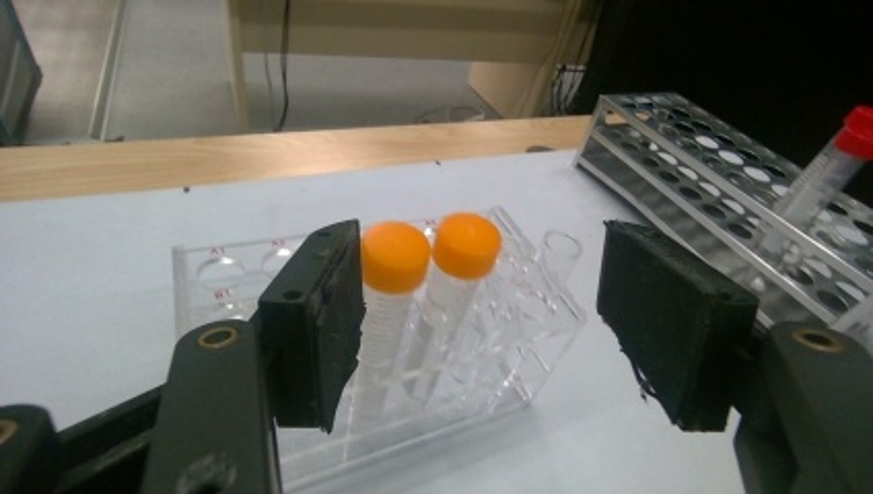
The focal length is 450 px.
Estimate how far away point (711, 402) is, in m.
0.075
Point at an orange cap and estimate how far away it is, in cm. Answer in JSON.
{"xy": [396, 248], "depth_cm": 12.7}
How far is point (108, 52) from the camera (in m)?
1.880
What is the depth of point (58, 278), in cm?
23.9
